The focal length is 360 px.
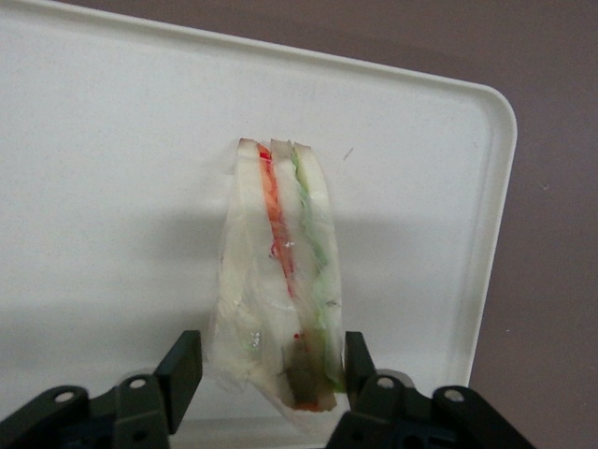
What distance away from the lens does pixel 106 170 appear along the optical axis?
0.210m

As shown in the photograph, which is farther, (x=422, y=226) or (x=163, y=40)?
(x=422, y=226)

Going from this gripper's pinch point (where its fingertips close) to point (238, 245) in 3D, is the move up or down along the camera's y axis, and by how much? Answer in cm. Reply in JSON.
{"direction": "up", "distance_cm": 4.5}

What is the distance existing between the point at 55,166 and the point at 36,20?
7.6 centimetres

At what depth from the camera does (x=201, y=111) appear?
0.216 m

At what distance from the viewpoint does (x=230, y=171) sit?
225 millimetres

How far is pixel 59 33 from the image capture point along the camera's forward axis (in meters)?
0.194

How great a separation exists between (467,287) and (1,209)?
0.309 metres

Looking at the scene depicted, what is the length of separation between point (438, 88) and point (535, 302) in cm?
19.1

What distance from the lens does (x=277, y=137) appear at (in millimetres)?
228

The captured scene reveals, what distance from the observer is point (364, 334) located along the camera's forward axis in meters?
0.265

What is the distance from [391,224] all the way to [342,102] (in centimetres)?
8.9

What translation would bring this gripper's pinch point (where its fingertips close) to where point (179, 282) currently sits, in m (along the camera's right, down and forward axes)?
(-0.065, -0.018, 0.067)

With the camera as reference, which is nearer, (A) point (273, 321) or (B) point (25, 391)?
(A) point (273, 321)

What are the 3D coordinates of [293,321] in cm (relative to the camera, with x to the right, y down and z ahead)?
(-0.3, 3.8, 15.2)

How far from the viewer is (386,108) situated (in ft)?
0.785

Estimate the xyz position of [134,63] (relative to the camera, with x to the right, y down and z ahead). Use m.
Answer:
(-0.095, -0.094, 0.204)

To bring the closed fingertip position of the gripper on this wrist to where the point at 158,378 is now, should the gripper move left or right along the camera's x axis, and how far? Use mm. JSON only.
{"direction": "left", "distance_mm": 34}

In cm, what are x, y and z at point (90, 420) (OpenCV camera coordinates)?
(-6.0, 5.4, 10.2)

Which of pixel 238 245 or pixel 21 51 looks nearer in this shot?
pixel 238 245

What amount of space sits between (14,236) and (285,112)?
0.173m

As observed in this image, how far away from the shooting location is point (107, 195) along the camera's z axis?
0.698ft

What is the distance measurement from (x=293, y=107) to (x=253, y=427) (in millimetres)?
223

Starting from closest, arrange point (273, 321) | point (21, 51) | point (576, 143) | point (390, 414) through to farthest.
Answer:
point (390, 414) → point (273, 321) → point (21, 51) → point (576, 143)

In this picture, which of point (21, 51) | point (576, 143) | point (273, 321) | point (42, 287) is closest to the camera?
point (273, 321)

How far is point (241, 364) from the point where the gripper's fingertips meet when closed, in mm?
18

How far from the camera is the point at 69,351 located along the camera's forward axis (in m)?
0.222
